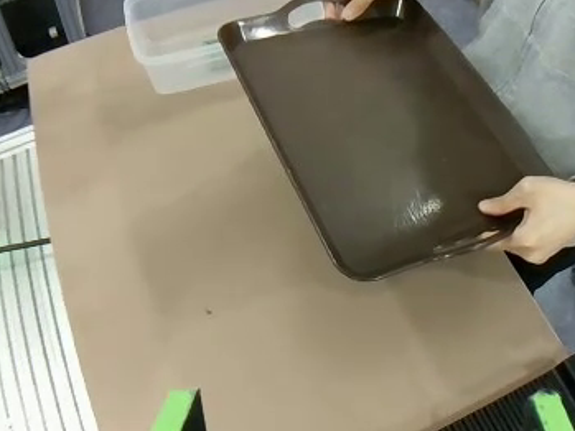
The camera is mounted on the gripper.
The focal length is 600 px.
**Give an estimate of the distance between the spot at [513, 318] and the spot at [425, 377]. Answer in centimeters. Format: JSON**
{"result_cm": 15.0}

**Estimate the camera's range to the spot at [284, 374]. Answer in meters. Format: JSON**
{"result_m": 0.709}

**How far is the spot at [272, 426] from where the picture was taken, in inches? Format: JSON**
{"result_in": 26.5}

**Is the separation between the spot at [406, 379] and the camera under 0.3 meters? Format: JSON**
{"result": false}

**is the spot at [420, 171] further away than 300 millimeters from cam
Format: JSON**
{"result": true}

